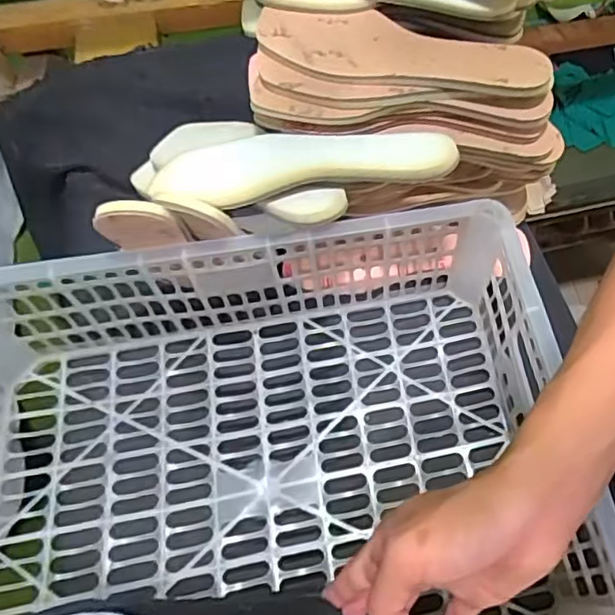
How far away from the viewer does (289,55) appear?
1.549 feet

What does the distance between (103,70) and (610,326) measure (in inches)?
25.15

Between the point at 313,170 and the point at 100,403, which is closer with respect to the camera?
the point at 313,170

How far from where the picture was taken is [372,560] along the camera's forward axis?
1.275 feet

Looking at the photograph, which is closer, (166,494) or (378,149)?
(378,149)

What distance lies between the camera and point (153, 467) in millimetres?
544

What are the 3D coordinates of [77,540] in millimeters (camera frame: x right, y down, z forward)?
(-167, 171, 524)

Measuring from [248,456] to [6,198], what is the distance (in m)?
0.58

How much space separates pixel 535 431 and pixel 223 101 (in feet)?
1.72

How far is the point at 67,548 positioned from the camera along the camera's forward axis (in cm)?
52.3

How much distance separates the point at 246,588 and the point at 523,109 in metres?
0.43

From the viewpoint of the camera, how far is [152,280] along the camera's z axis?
49.5 centimetres

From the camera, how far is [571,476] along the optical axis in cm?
32.5

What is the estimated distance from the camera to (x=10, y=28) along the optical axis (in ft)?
2.53

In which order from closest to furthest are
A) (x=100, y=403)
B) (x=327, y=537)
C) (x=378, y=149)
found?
(x=378, y=149)
(x=327, y=537)
(x=100, y=403)

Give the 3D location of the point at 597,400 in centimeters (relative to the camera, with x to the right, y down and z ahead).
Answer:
(16.4, 5.3, 33.0)

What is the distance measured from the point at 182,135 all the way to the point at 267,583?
0.39 meters

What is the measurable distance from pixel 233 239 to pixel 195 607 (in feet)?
0.88

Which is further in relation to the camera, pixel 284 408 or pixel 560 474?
pixel 284 408

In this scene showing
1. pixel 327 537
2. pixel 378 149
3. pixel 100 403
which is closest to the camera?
pixel 378 149

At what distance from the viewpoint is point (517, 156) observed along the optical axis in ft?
1.60

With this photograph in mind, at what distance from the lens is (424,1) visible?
1.531 feet

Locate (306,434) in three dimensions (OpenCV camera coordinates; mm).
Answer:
(3, 104, 540)
